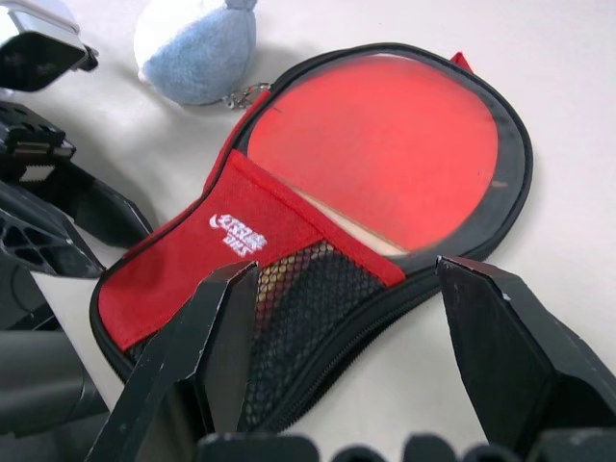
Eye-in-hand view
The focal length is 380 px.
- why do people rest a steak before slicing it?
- Resting lets the meat hold on to more of its juices when it's cut.
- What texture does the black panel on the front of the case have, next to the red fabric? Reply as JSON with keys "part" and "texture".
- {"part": "black front panel", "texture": "mesh"}
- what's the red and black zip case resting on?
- The case is lying on a white tabletop.
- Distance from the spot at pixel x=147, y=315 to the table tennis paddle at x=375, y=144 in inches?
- About 6.4 inches.
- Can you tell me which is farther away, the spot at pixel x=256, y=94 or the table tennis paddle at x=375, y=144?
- The spot at pixel x=256, y=94.
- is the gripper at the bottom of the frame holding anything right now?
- No, its jaws are open and empty.
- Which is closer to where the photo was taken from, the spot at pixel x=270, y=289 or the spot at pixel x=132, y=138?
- The spot at pixel x=270, y=289.
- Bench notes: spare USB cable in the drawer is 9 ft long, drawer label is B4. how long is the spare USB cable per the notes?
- The spare USB cable is 9 ft long.
